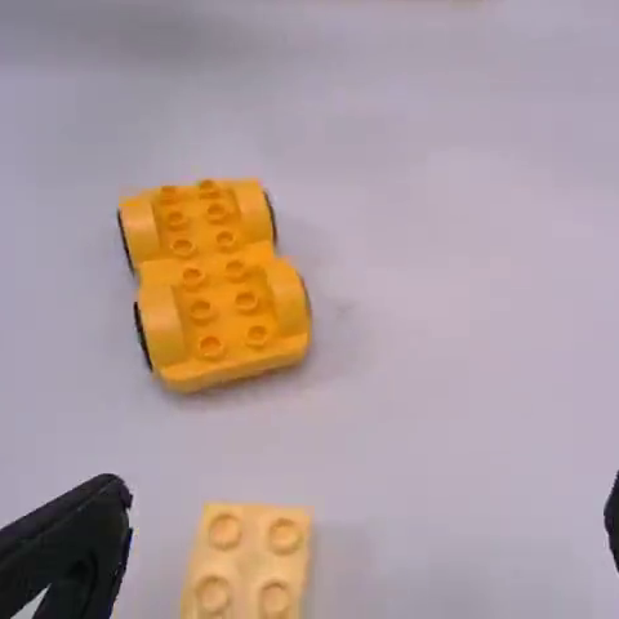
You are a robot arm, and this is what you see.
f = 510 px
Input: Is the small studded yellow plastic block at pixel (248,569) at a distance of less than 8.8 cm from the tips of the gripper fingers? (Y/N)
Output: Y.
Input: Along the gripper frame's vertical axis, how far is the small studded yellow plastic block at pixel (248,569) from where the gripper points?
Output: 4.8 cm down.
